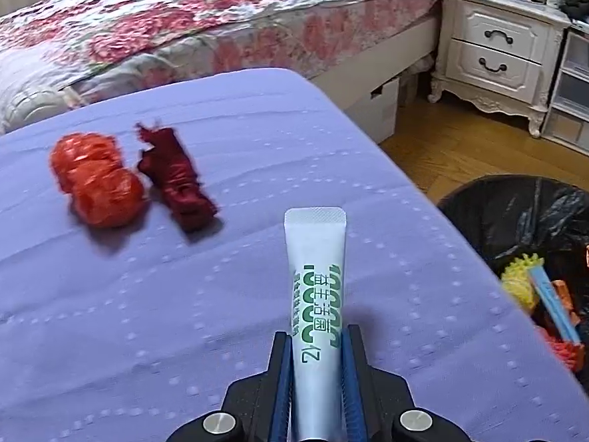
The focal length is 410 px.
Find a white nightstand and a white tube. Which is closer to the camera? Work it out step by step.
White nightstand: pixel (500, 43), depth ≈ 139.8 cm
White tube: pixel (315, 232), depth ≈ 15.2 cm
Comparison: 15.2 < 139.8
Closer to the camera: white tube
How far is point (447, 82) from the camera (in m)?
1.645
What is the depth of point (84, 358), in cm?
15.6
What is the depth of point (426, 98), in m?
1.743
